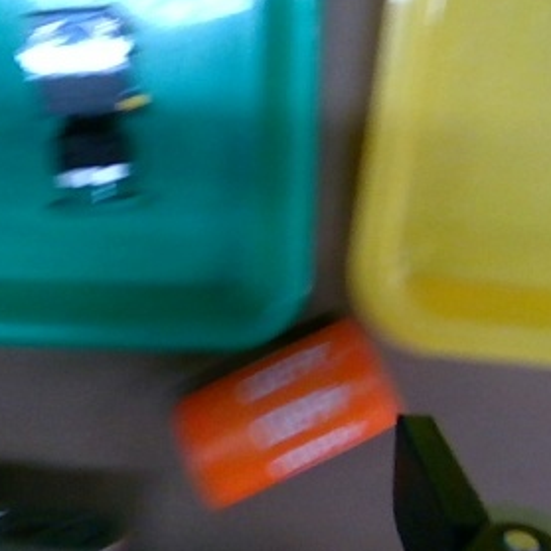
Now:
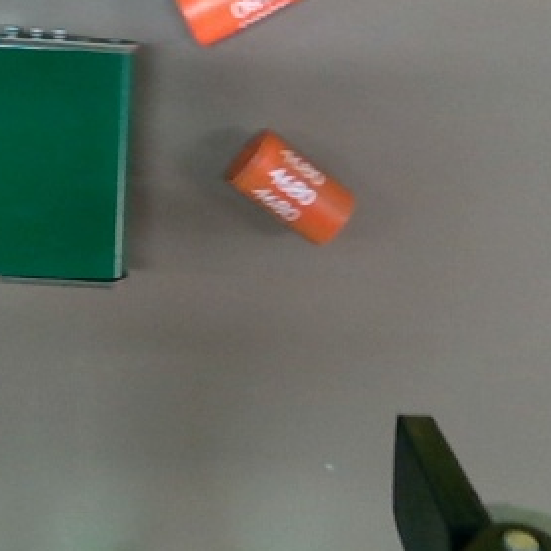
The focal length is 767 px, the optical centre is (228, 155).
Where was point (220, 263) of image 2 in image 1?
out of view
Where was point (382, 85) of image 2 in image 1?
hidden
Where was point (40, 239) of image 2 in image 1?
out of view
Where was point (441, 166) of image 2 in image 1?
out of view
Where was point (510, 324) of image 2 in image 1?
out of view
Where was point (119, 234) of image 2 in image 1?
out of view
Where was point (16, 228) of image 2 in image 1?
out of view
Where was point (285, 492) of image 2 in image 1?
out of view
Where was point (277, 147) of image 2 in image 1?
out of view
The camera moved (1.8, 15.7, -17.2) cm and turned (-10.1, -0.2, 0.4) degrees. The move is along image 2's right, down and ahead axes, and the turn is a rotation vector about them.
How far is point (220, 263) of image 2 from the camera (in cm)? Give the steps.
Same point in image 1: out of view, so can't triangulate
Depth ≈ 57.5 cm
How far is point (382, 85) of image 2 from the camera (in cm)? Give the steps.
Same point in image 1: hidden, so can't triangulate
Depth ≈ 53.9 cm
